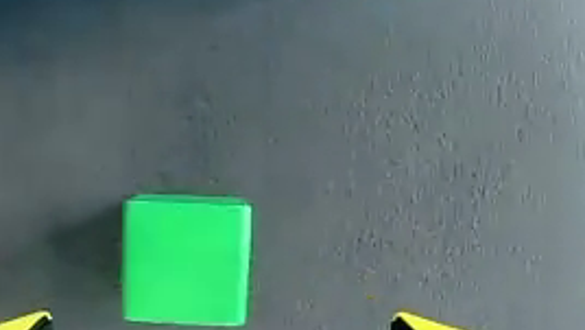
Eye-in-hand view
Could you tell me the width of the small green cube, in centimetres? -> Around 2.9 centimeters, I'd say.
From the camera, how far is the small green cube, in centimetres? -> 10.6 centimeters from the camera.
